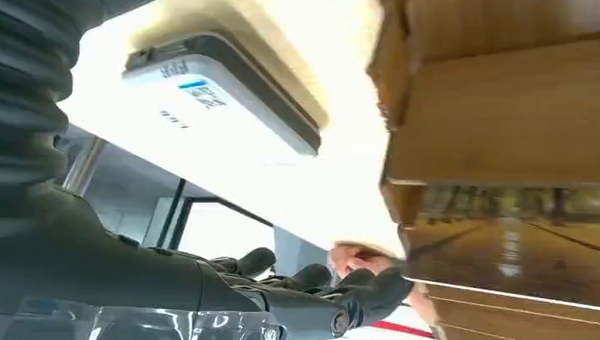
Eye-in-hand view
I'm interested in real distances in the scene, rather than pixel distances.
Could you work out the distance between pixel [351, 89] and pixel [463, 32]?
98 mm
How distant is pixel [561, 292] from the card seen at [528, 243]?
15 mm
closest to cam between pixel [351, 89] and the card seen at [528, 243]?
The card seen at [528, 243]
How far is pixel [99, 120] from where the picture was taken?
374 mm
If I'm looking through this camera, how far away is pixel [471, 14]?
119 mm
Tell me whether pixel [463, 32] is closer to the camera than pixel [561, 292]. (Y/N)
N
what is distance of pixel [403, 115] to the camera
132 mm
